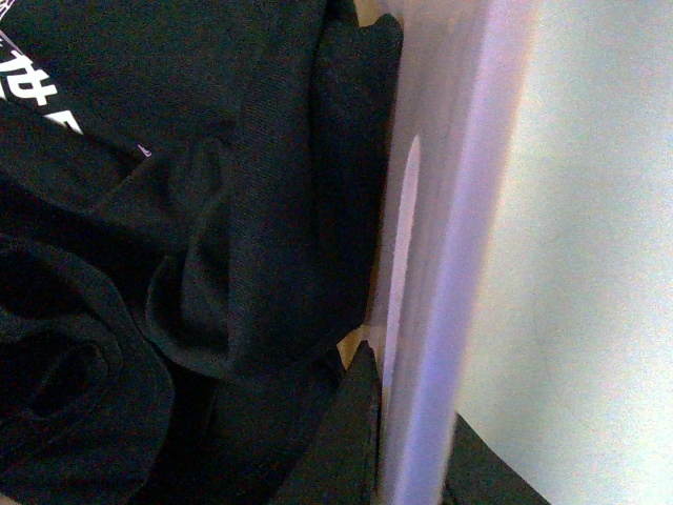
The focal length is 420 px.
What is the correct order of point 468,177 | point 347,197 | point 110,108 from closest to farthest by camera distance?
point 468,177, point 347,197, point 110,108

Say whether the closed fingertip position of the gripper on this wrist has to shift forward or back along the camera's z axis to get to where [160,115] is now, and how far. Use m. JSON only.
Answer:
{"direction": "forward", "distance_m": 0.056}

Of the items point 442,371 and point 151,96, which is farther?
point 151,96

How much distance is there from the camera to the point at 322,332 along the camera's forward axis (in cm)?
12.0

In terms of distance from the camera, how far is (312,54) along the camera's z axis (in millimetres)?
107

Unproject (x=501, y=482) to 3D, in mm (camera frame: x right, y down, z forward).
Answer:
(24, 33, 61)

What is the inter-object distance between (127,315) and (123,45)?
0.342 ft

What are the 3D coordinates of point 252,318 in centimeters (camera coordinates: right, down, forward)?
(-2.1, 1.5, 10.4)

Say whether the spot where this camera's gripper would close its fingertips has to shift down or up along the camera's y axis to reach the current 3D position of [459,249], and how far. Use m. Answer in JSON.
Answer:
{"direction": "up", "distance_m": 0.024}

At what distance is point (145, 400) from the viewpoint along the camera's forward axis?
0.180 meters

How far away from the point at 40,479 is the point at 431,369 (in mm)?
196

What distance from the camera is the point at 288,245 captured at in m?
0.104

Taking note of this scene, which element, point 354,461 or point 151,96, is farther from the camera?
point 151,96

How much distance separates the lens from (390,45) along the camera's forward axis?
0.110 meters

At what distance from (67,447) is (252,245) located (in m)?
0.150

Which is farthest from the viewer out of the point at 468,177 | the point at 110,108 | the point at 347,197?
the point at 110,108

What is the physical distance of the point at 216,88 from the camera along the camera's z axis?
0.464 feet

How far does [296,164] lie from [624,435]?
0.605ft

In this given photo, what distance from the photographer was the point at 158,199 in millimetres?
167

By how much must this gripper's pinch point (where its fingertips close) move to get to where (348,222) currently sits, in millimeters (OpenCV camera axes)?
(-5, -32, 14)

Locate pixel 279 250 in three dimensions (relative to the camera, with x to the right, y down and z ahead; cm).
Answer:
(-1.4, -0.2, 10.3)

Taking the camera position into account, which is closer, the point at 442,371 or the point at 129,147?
the point at 442,371

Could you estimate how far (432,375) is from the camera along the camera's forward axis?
6.7 cm

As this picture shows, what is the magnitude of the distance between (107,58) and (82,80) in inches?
0.68

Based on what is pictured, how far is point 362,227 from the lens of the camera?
116 millimetres

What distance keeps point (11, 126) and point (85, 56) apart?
0.055 metres

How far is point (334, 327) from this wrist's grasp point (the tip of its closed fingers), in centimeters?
2.4
